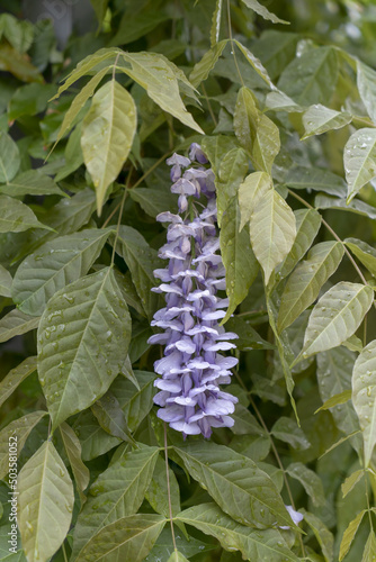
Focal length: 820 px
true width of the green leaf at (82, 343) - 5.0 cm
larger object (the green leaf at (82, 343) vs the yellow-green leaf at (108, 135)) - The green leaf
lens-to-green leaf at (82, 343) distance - 45.8 cm
